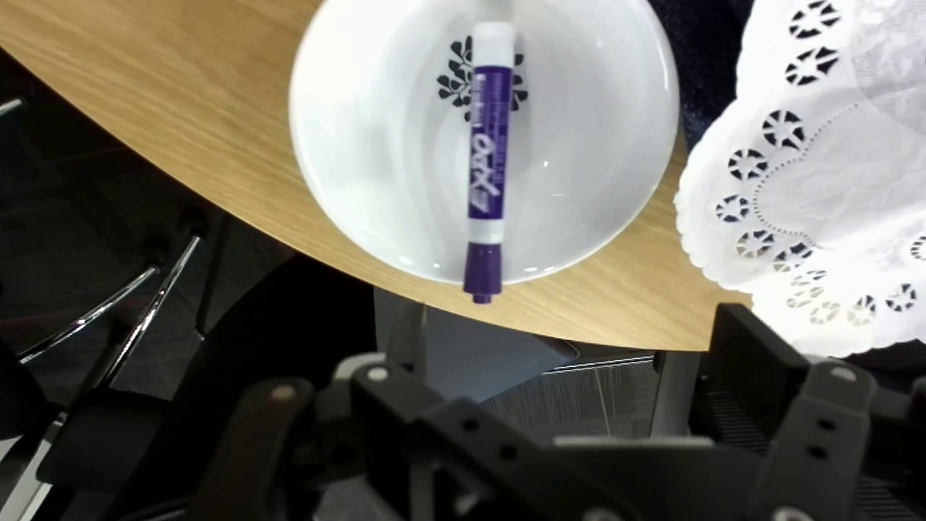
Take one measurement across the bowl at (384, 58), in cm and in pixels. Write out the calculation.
True span ≈ 14.4 cm
Edge pixels: (293, 141), (673, 141)
Apparent span = 673 − 293 = 380 px
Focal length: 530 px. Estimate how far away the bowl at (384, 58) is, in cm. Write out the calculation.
Depth = focal length × true span / apparent span = 530 × 14.4 / 380 = 20.1 cm
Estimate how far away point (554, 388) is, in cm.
159.5
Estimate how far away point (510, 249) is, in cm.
26.1
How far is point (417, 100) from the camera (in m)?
0.24
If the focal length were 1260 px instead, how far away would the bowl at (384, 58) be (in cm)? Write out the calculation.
Depth = focal length × true span / apparent span = 1260 × 14.4 / 380 = 47.7 cm
